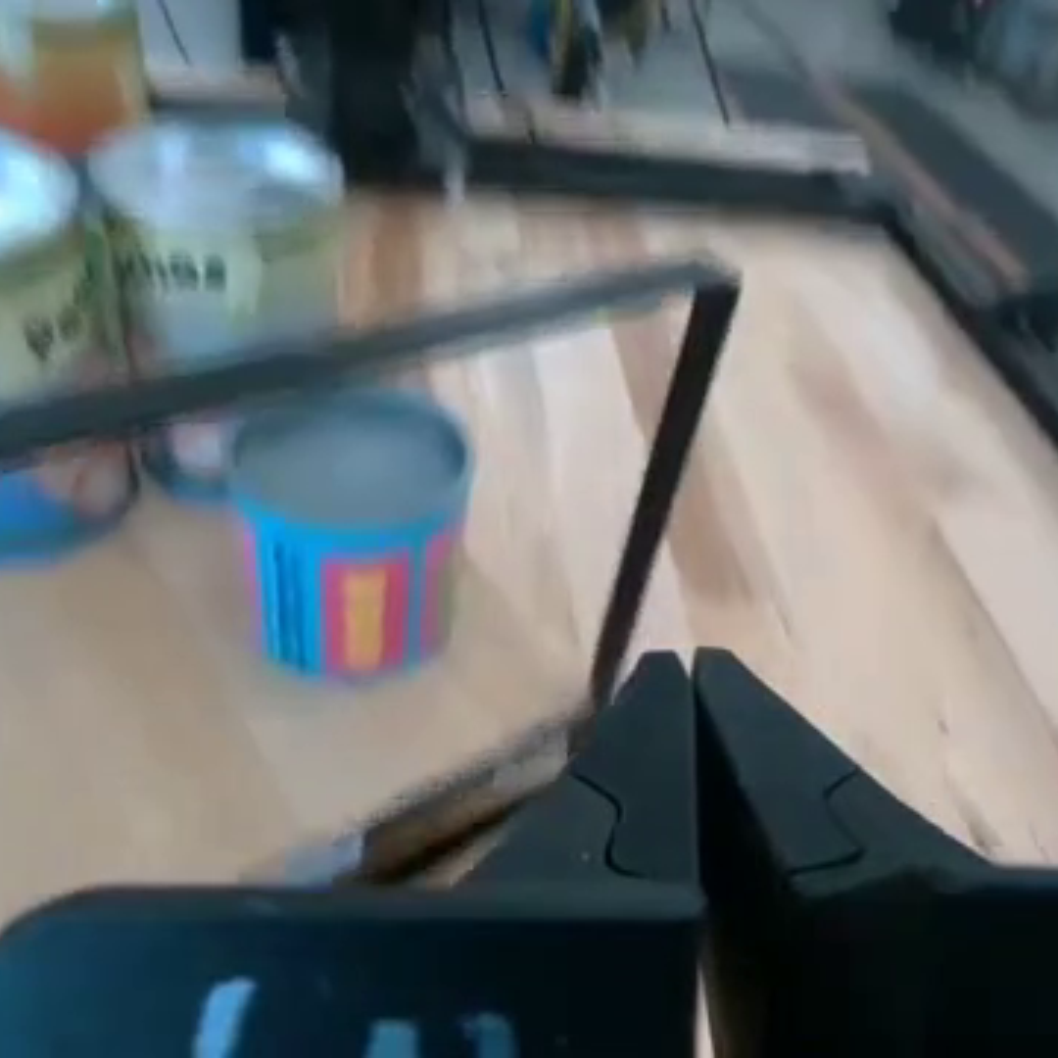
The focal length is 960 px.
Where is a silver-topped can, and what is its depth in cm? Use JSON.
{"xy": [218, 189], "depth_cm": 26.2}
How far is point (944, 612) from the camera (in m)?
0.39
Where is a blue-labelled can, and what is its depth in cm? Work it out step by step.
Pixel: (348, 468)
Edges: (242, 536), (456, 536)
Span in the image = 456 - 242 = 214 px
Physical span ≈ 5.3 cm
Distance from the camera = focal length · physical span / span in the image = 960 · 5.3 / 214 = 23.8 cm
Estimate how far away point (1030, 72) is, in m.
4.37
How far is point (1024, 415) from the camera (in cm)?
52.2
